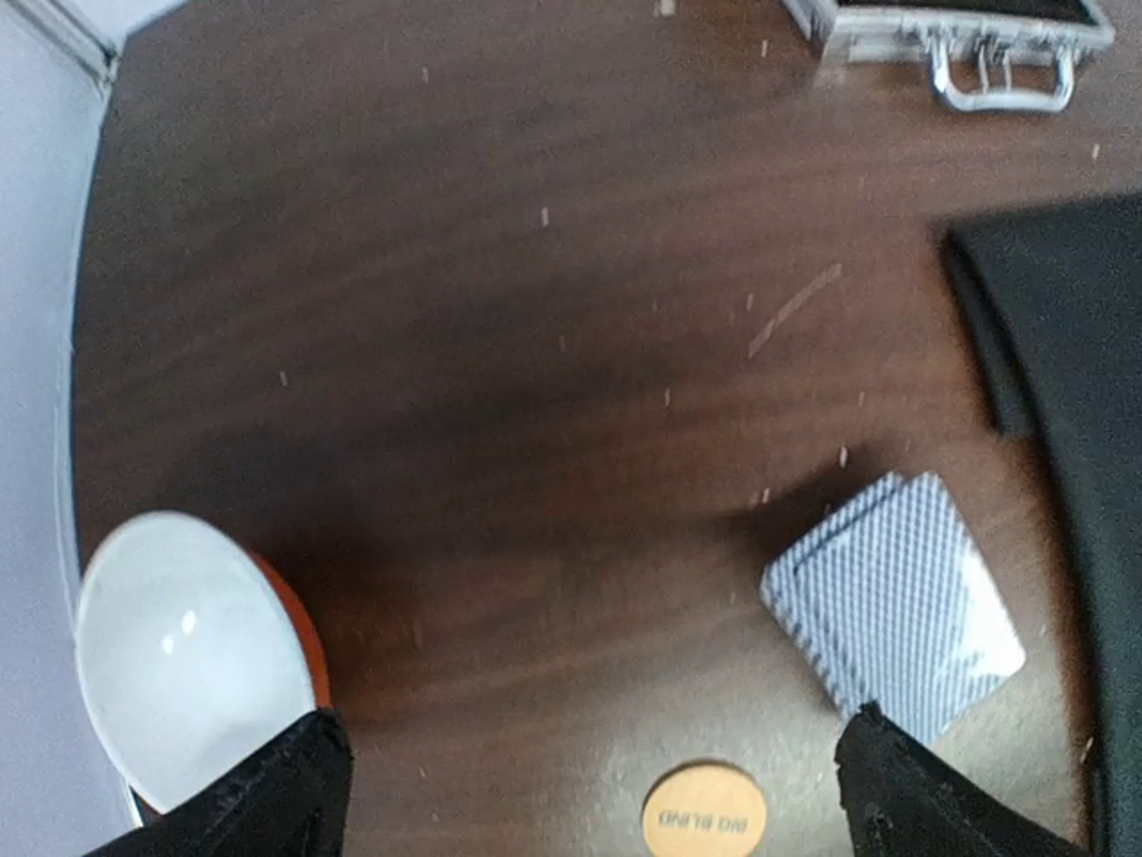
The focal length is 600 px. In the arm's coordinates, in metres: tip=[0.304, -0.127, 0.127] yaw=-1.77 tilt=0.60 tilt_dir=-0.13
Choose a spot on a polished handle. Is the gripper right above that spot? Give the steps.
Polished handle: at (1012, 99)
Spot straight below the gripper: (614, 641)
Offset right in the image: about 0.215 m
Offset up in the image: about 0.249 m
Image right, in the arm's axes = (cos(yaw), sin(yaw)) = (cos(-1.77), sin(-1.77)) = (-0.198, -0.980)
Image up, in the arm's axes = (-sin(yaw), cos(yaw)) = (0.980, -0.198)
Move = offset right * image right + offset up * image up = 0.215 * (-0.198, -0.980) + 0.249 * (0.980, -0.198) = (0.201, -0.260) m
Goal = tip + move = (0.304, -0.127) + (0.201, -0.260) = (0.505, -0.387) m
Distance to move = sqrt(0.201^2 + (-0.260)^2) = 0.329 m
Lined up (within 0.02 m)? 0.329 >= 0.02, so no
